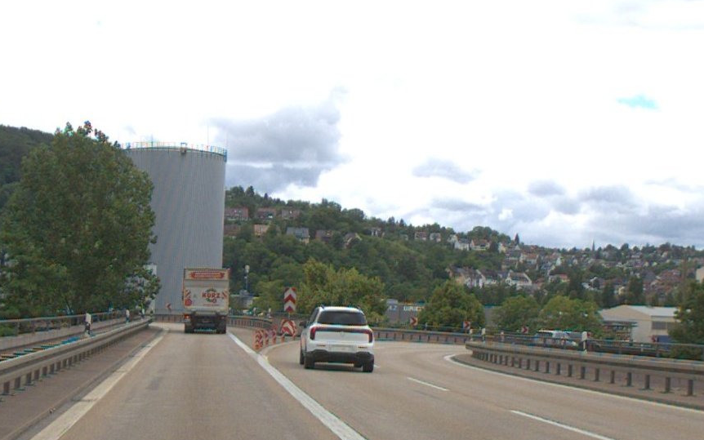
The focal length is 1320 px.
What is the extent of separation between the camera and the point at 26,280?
78.0 meters

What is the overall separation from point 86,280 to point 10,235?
5.13 metres

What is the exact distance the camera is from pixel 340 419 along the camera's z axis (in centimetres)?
1936

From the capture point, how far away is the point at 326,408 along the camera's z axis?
69.2 feet

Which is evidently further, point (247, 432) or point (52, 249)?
point (52, 249)

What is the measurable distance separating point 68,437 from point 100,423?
210 cm

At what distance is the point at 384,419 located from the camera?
771 inches

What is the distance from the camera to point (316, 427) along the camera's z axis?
17840mm

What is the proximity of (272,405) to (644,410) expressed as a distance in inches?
267

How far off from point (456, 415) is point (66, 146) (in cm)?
6120

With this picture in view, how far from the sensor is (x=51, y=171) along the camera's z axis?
253 ft

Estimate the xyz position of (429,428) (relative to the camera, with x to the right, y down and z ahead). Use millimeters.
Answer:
(1066, 2750, 18279)

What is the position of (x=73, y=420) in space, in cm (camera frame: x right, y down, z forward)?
(-387, 265, 1802)

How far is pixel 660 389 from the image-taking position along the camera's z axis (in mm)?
30612

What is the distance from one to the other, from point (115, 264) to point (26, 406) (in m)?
60.2

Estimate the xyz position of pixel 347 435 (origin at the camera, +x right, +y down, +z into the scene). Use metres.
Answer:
(-0.06, 2.63, 16.79)

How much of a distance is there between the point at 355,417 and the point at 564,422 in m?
3.18

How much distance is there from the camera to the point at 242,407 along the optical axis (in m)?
21.4

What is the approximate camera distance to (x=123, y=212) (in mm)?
77735
